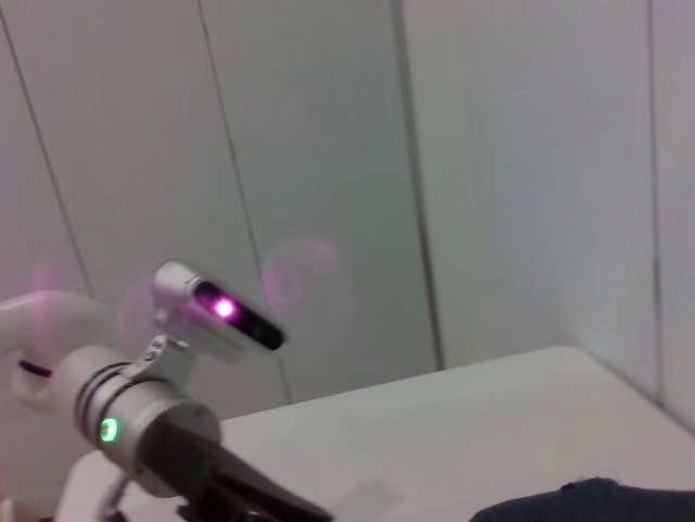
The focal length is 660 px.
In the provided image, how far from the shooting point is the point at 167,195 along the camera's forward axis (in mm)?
1366

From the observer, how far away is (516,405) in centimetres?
66.8

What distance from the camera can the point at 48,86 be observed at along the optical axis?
4.202ft

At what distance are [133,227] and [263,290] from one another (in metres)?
0.302

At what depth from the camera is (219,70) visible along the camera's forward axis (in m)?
1.289

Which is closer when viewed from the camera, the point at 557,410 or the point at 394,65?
the point at 557,410

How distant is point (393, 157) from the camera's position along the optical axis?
1353 millimetres

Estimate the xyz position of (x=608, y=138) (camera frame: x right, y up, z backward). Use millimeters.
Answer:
(237, 117, -619)

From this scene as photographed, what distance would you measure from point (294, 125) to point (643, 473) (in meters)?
0.969

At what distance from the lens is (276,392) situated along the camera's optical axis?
1.532m

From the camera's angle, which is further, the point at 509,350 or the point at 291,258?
the point at 291,258

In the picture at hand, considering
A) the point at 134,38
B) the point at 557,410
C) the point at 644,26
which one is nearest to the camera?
the point at 644,26

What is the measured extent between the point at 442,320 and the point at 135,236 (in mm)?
671

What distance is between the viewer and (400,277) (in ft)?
4.728

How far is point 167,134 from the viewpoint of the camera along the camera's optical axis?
52.21 inches

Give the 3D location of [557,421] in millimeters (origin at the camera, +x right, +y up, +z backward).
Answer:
(195, -151, -635)

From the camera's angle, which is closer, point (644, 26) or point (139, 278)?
point (644, 26)

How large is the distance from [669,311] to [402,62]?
847 mm

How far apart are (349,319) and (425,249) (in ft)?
0.762

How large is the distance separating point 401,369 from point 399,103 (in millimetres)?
597

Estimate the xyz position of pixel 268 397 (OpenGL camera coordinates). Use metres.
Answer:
(-0.201, -0.312, -1.537)

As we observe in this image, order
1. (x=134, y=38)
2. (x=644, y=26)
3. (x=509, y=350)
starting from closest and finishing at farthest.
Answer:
(x=644, y=26) < (x=509, y=350) < (x=134, y=38)

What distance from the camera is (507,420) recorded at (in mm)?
646
